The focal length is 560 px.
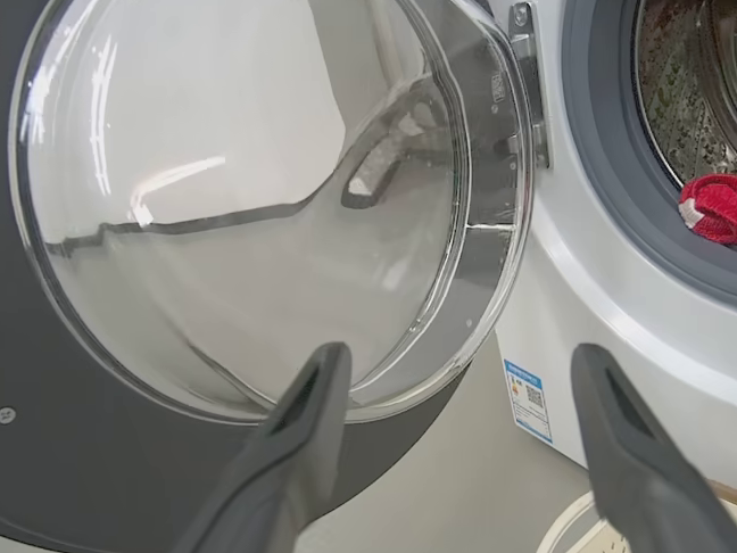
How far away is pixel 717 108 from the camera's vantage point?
2.039ft

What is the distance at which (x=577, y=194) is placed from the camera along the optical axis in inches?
18.78

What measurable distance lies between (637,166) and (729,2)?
11.93 inches

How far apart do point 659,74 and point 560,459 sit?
18.65 inches

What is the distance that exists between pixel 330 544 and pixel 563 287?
406 millimetres

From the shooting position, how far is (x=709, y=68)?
24.09 inches

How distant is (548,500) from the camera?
62.5 centimetres

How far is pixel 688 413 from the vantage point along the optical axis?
44.7 cm

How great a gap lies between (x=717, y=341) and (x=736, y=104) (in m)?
0.38

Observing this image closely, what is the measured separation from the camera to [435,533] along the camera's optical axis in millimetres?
634

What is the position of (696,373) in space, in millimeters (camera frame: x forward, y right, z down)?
(431, 272, 82)

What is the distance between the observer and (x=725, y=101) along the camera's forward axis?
24.50 inches

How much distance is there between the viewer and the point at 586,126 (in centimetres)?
44.1

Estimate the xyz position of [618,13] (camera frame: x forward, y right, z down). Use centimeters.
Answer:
(41.2, 19.7, -20.9)

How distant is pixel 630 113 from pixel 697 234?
12.1 cm

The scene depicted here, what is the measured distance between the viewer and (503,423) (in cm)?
75.3

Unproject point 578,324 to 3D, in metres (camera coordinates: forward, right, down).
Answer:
(0.525, 0.206, 0.048)

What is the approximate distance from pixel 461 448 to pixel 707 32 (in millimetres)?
603
